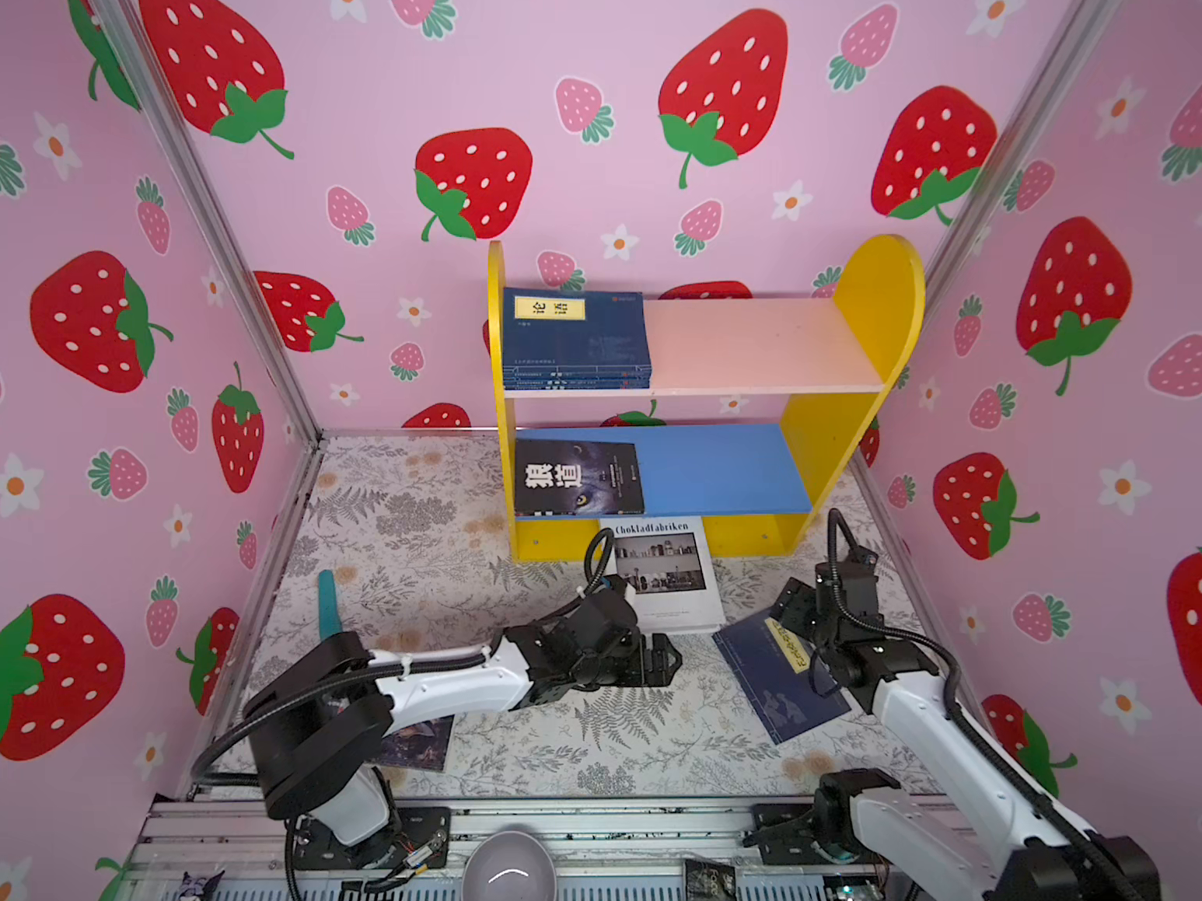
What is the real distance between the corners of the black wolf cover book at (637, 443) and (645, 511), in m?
0.138
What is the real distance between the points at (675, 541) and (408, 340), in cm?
63.7
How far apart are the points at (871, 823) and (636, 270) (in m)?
0.864
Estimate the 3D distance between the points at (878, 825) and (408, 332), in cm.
101.5
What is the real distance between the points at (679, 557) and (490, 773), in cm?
45.7
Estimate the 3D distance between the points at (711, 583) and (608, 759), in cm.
32.8
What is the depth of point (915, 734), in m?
0.538
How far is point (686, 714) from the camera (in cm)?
86.3
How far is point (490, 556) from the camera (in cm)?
104.8
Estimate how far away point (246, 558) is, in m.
1.027
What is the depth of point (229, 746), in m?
0.392
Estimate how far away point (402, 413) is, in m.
1.235
